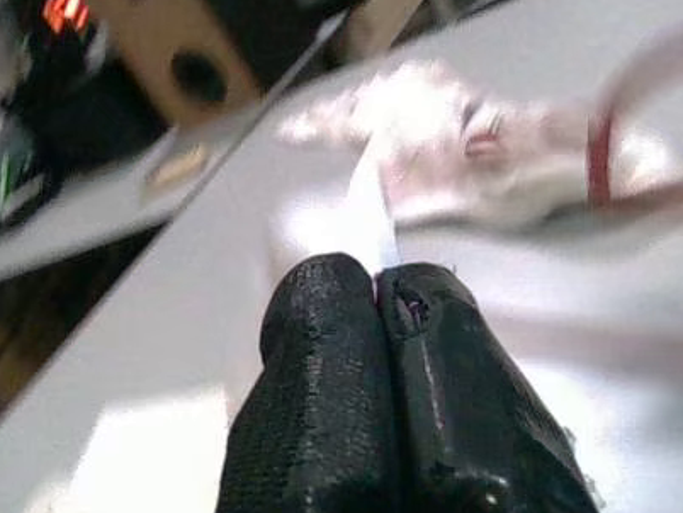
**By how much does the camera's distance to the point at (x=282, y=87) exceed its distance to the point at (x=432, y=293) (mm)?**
1033 mm

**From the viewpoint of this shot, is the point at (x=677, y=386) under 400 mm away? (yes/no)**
yes

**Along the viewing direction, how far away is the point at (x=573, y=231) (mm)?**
425 mm

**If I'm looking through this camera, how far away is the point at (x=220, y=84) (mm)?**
1124 mm

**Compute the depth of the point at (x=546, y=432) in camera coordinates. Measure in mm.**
65 mm

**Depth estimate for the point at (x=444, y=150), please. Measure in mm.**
565 mm

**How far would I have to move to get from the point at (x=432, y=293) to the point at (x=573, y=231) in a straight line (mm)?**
369 mm

